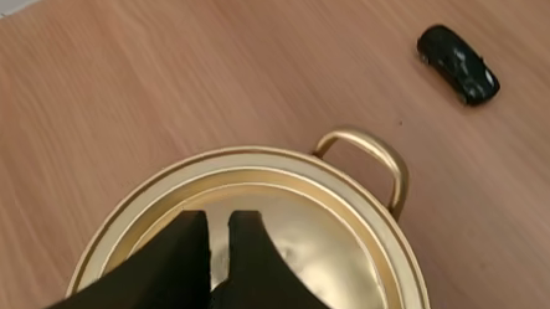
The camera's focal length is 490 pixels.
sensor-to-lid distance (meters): 0.243
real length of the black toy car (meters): 0.066
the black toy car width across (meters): 0.027
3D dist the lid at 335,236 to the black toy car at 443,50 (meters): 0.172
